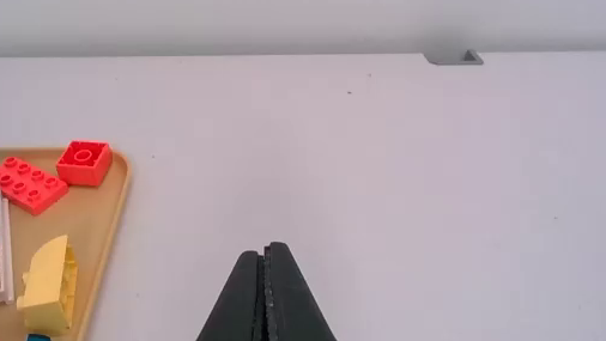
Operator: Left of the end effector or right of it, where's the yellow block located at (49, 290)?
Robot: Left.
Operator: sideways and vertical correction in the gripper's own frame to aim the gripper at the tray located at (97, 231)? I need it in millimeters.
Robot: 117 millimeters to the left, 155 millimeters down.
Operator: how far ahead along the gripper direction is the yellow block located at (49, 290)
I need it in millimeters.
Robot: 118 millimeters.
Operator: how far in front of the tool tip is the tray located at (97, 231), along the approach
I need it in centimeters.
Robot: 18.8 centimeters.
